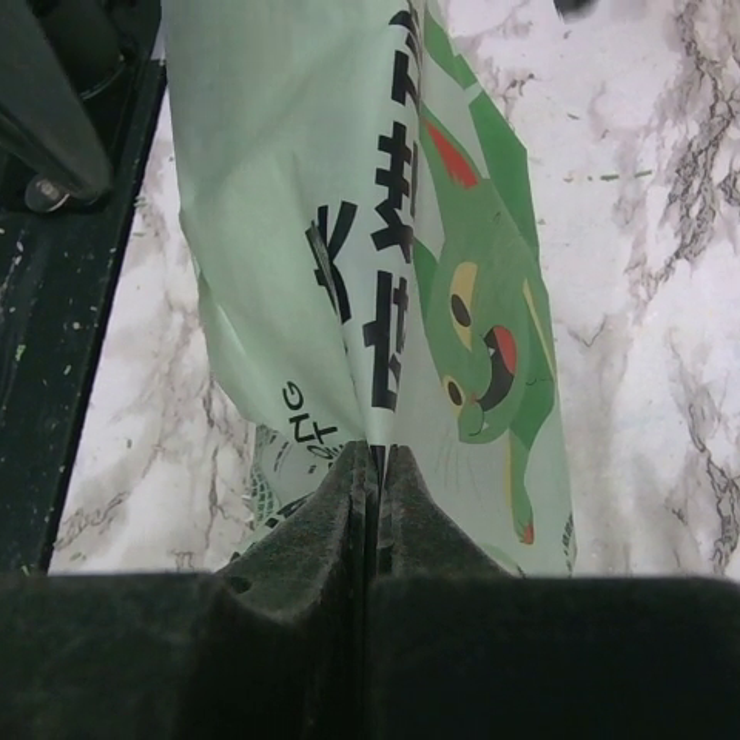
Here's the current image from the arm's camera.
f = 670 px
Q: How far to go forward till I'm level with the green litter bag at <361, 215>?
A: 2 centimeters
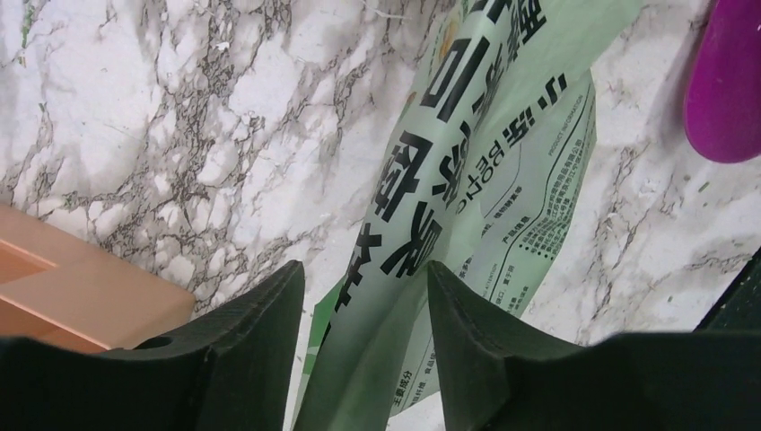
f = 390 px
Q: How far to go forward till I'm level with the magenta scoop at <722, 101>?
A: 12 centimeters
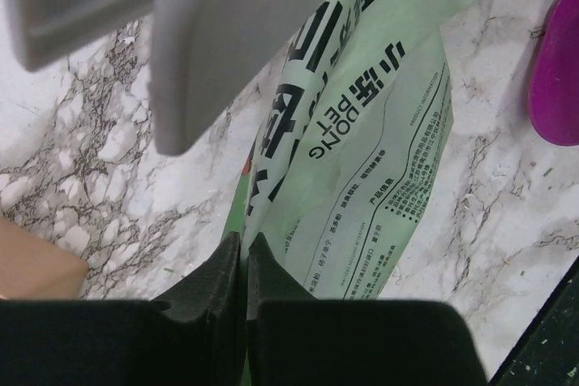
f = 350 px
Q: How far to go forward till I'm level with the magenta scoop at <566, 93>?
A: 13 centimeters
